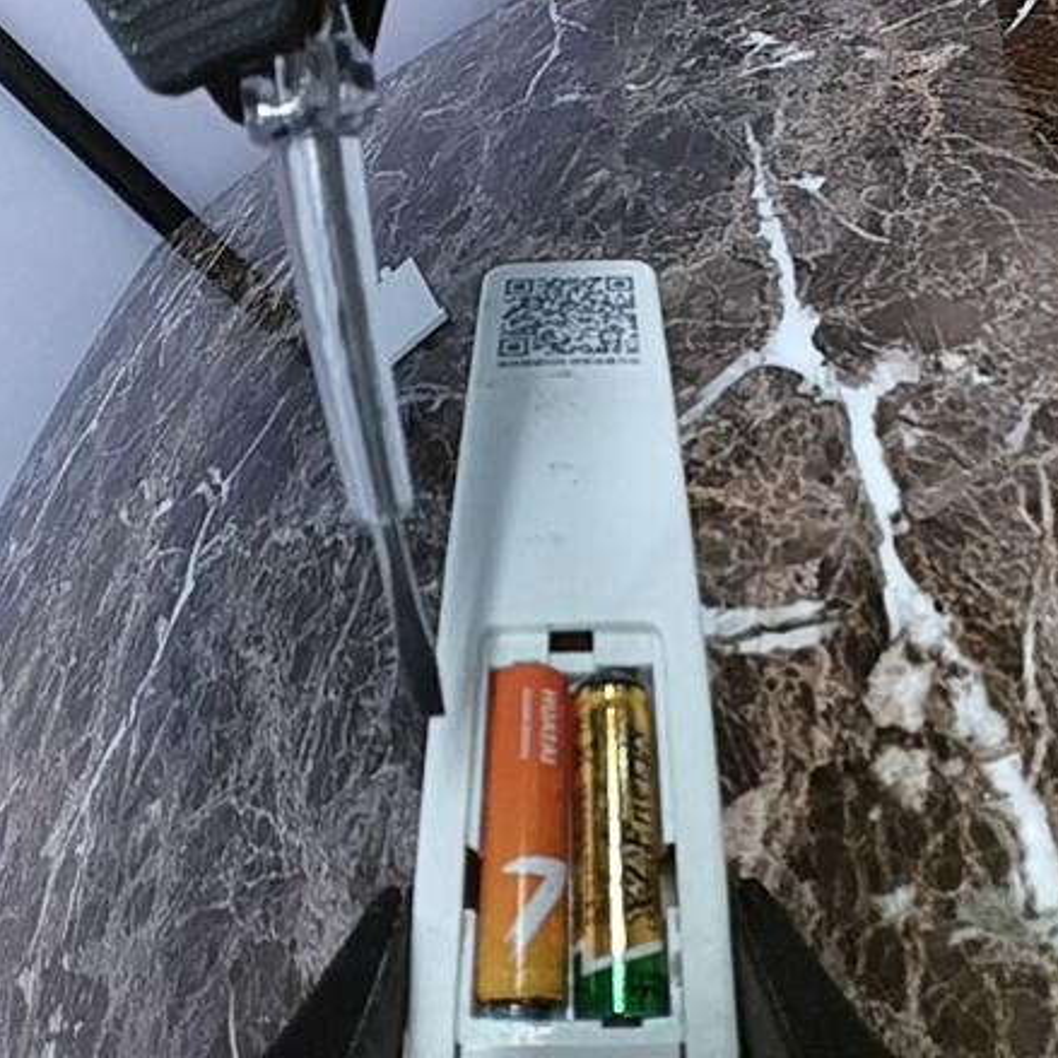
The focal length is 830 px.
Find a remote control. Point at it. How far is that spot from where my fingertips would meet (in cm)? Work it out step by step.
Where the fingertips would meet: at (573, 920), depth: about 9.2 cm
Remote control: at (577, 502), depth: about 12.1 cm
Forward = object depth - fingertip depth = 12.1 - 9.2 = 2.9 cm
Right of the fingertips: about 0.1 cm
Down from the fingertips: about -5.1 cm
Straight-line distance = sqrt(forward^2 + right^2 + down^2) = sqrt(2.9^2 + 0.1^2 + (-5.1)^2) = 5.9 cm
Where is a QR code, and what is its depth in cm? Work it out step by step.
Pixel: (569, 316)
Edges: (502, 320), (637, 320)
Apparent span = 637 - 502 = 135 px
Actual span: about 2.5 cm
Distance from the camera = focal length * actual span / apparent span = 830 * 2.5 / 135 = 15.4 cm
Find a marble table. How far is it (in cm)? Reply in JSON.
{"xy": [1011, 384], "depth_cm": 13.7}
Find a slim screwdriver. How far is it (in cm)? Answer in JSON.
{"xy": [343, 312], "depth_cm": 6.8}
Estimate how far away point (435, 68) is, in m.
0.486
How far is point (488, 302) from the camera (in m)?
0.157
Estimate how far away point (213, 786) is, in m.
0.201
